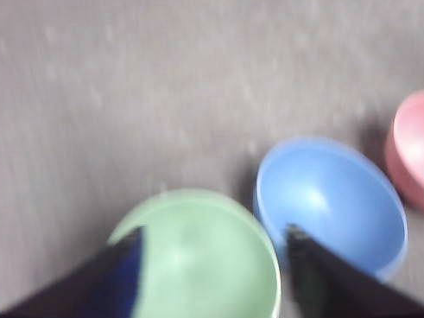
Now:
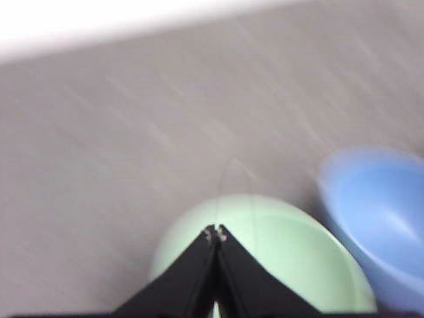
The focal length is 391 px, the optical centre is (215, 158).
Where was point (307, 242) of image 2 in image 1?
[235, 226]
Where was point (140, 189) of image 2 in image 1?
[70, 158]
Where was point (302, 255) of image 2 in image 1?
[230, 236]
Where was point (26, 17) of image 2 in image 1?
out of view
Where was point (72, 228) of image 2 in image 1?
[2, 205]
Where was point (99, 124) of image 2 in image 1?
[16, 75]
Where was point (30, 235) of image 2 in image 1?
out of view
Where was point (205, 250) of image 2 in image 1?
on the gripper
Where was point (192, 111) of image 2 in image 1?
[120, 61]
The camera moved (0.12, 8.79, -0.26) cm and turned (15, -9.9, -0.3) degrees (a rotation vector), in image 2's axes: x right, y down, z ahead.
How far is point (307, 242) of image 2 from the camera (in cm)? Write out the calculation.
In image 1: (235, 226)
Lens distortion: small
With the camera's turn undone = (235, 226) rotated by (-15, 9.9, 0.3) degrees = (309, 343)
Disparity in y = 343 - 242 = 101 px
Pixels from centre = 343 - 158 = 185 px
Depth = (focal length × move down - pixels from centre × move ahead) / disparity = (391 × 8.79 - 185 × (-0.26)) / 101 = (3436.89 - (-48.1)) / 101 = 3484.99 / 101 = 34.5 cm
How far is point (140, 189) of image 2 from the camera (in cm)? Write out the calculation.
In image 1: (70, 158)
Lens distortion: small
With the camera's turn undone = (70, 158) rotated by (-15, 9.9, 0.3) degrees = (139, 260)
Disparity in y = 260 - 189 = 71 px
Pixels from centre = 260 - 158 = 102 px
Depth = (focal length × move down - pixels from centre × move ahead) / disparity = (391 × 8.79 - 102 × (-0.26)) / 71 = (3436.89 - (-26.52)) / 71 = 3463.41 / 71 = 48.8 cm
